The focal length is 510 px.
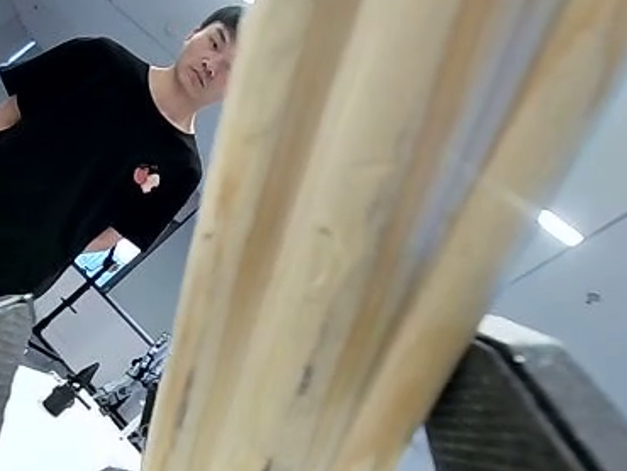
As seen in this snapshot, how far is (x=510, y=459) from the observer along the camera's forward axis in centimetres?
7.1

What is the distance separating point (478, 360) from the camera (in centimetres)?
7.2

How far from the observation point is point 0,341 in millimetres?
74

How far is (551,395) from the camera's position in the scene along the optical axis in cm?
6.8

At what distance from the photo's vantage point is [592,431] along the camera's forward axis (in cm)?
6.3

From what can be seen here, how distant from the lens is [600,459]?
6.0 centimetres

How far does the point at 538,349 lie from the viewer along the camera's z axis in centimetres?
6.7
